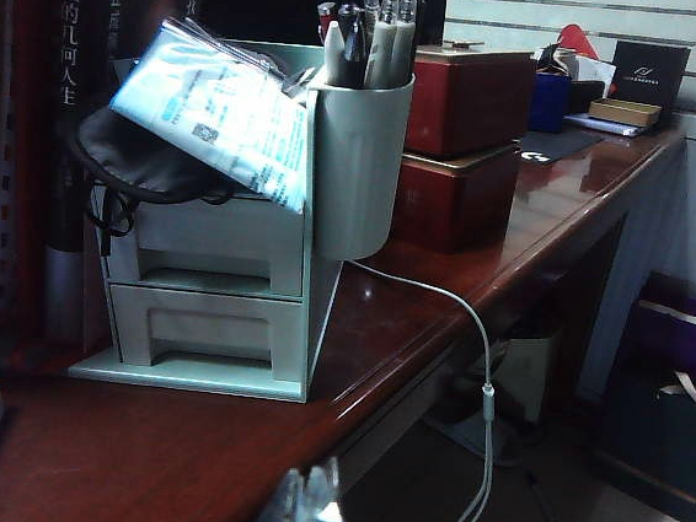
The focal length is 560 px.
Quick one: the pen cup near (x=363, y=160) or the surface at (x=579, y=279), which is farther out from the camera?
The surface at (x=579, y=279) is deeper.

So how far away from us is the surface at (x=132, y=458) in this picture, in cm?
I'd say 30.0 centimetres.

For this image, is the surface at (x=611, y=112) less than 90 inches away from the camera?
yep

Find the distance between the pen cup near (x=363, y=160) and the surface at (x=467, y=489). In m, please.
Somewhere around 1.166 metres.

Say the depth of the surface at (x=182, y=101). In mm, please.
That's 278 millimetres.

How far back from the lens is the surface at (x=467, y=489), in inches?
The camera is 50.3 inches from the surface at (x=467, y=489).

